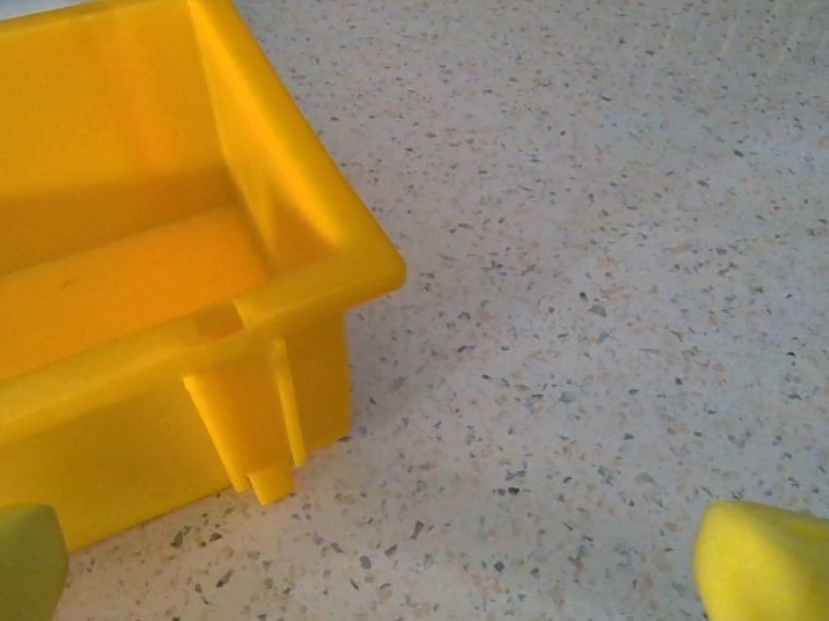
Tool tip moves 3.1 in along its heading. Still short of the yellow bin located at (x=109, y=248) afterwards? Yes.
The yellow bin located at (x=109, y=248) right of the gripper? No.
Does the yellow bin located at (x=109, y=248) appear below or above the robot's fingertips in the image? Above.
